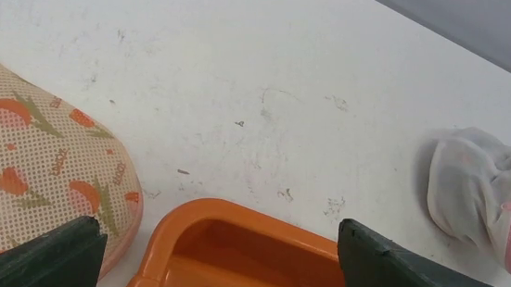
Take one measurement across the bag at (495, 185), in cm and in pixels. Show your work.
Actual size ≈ 13.6 cm
Edge pixels: (475, 244), (509, 147)
Size in pixels = √((509 - 475)² + (244 - 147)²) = 103 px
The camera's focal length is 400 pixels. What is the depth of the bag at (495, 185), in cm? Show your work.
Distance = focal length · actual size / size in pixels = 400 · 13.6 / 103 = 52.8 cm
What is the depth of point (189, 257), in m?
0.379
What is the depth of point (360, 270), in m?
0.121
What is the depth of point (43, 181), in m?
0.299
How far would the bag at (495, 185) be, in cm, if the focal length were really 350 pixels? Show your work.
Distance = focal length · actual size / size in pixels = 350 · 13.6 / 103 = 46.2 cm
